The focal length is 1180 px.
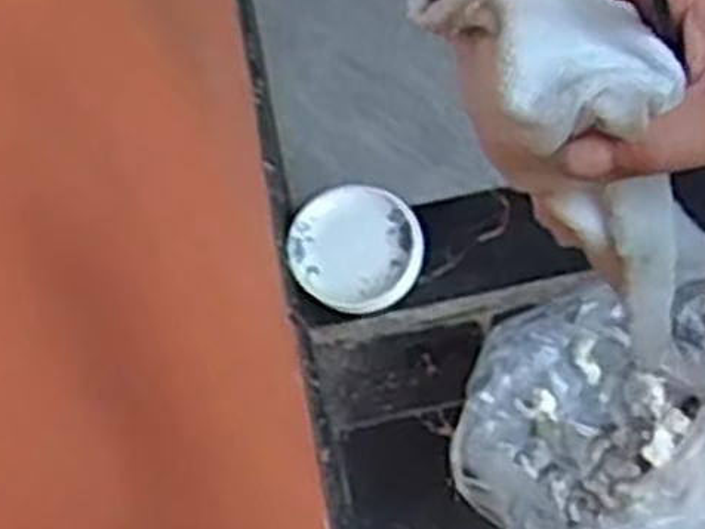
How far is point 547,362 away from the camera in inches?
57.46

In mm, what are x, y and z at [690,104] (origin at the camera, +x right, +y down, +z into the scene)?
(100, -48, 340)

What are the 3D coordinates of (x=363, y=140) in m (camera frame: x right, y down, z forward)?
(0.016, -0.173, 1.638)

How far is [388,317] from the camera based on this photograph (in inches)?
61.77

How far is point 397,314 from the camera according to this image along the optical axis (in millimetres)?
1572

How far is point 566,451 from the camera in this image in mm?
1443

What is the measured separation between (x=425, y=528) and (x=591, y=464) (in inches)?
8.95

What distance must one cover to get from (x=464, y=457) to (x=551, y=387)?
141 millimetres

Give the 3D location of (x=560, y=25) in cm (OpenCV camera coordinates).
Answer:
(6.2, -7.2, 34.8)

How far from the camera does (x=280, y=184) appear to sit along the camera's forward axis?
1617mm

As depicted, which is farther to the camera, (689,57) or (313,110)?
(313,110)

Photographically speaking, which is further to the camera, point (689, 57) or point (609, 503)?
point (609, 503)

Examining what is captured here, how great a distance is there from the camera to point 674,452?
140.6 cm

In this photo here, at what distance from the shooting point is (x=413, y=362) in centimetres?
156.6

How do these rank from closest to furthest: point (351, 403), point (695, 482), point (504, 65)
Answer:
point (504, 65) < point (695, 482) < point (351, 403)

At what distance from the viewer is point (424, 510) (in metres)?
1.500

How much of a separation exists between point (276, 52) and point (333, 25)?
0.301ft

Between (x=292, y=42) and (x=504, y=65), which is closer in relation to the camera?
(x=504, y=65)

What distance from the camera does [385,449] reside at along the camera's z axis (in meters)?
1.534

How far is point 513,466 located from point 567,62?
113.8 cm

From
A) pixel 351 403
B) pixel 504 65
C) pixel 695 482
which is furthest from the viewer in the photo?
pixel 351 403

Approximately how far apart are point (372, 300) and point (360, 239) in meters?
0.081

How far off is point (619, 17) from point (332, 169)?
1298 millimetres
